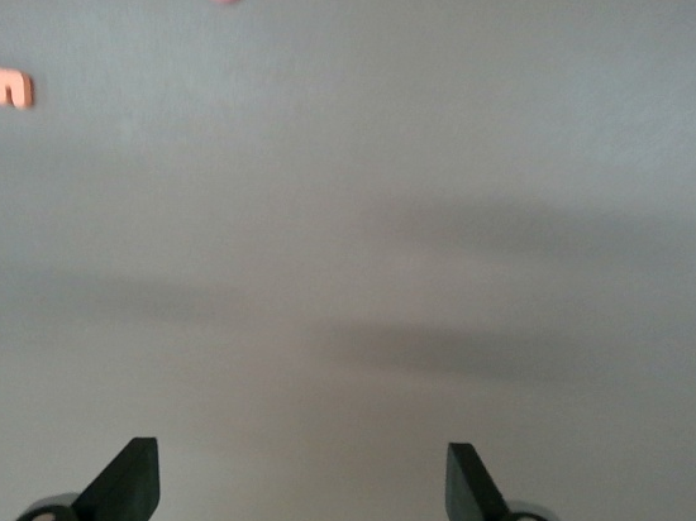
Prompt: The orange letter is to the right of the end effector, true?
Response: no

